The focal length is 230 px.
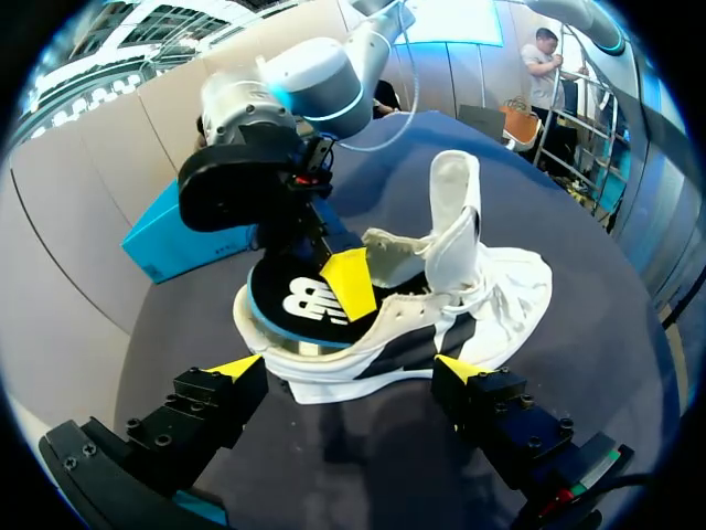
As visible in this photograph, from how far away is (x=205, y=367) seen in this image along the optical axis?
9.87 inches

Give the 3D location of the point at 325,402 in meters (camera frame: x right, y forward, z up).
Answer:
(-0.023, 0.196, -0.125)

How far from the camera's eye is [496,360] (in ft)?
0.495

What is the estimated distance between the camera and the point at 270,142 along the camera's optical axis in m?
0.153

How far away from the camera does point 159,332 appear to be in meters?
0.315

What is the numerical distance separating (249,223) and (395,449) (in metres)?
0.224

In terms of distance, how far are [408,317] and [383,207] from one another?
0.275m

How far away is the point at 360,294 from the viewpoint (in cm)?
13.7

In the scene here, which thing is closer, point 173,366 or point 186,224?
point 186,224

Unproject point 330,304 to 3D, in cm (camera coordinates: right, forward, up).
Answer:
(-1.3, 14.7, -2.1)

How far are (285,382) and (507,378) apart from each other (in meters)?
0.217

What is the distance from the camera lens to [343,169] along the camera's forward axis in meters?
0.515

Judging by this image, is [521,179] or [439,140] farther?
[439,140]

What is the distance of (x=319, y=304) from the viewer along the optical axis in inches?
5.70

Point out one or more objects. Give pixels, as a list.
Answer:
- shoe (487, 287)

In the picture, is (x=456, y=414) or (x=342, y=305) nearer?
(x=456, y=414)

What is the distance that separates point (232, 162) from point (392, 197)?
31.3cm

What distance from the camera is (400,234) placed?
0.324 metres
